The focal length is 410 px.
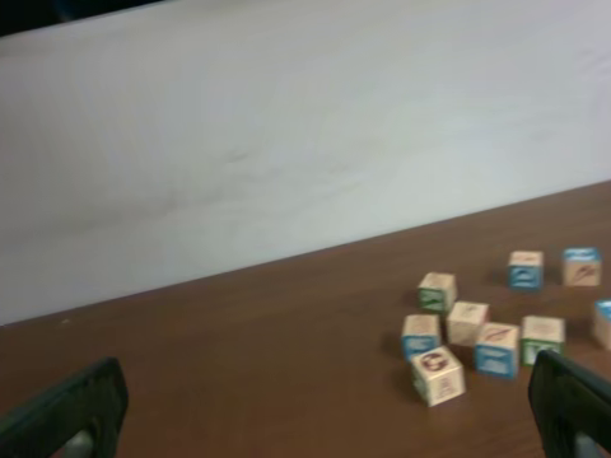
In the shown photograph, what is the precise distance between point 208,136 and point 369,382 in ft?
1.309

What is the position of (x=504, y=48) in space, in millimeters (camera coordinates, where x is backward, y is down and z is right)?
(-569, -256, 283)

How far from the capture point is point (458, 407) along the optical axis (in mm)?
321

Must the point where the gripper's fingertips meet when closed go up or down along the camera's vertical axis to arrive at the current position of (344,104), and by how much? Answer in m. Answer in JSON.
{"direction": "up", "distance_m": 0.210}

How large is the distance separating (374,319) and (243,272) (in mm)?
260

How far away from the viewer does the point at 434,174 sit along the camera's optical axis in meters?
0.629

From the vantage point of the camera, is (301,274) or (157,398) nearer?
(157,398)

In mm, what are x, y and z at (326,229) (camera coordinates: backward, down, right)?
(-651, 1, 34)

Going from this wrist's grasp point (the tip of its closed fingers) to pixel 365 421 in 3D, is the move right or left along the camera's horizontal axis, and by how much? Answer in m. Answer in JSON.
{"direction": "right", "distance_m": 0.044}

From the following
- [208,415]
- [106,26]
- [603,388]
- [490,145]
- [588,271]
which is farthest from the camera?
[490,145]

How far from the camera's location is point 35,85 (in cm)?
55.9

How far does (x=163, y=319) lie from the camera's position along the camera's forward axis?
569 millimetres

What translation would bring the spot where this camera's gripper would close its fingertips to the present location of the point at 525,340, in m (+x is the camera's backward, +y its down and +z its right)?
(-0.236, 0.059, 0.178)

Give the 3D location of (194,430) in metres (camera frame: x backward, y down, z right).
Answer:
(-0.369, 0.178, -0.098)

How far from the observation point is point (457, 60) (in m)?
0.571

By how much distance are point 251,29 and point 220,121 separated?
0.127 m

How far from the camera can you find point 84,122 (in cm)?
57.7

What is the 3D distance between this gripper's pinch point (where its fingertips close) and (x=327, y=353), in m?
0.340

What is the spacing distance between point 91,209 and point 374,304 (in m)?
0.433

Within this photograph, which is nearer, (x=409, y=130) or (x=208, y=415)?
(x=208, y=415)

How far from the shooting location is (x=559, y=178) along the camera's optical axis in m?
0.642

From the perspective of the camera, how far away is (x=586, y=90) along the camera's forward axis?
0.595 m

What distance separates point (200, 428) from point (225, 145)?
14.68 inches

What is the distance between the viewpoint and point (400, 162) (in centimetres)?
61.9

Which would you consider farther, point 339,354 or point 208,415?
point 339,354

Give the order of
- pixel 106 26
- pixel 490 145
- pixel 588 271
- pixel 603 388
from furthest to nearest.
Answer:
pixel 490 145 > pixel 106 26 > pixel 588 271 > pixel 603 388

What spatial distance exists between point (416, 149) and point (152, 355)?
454 mm
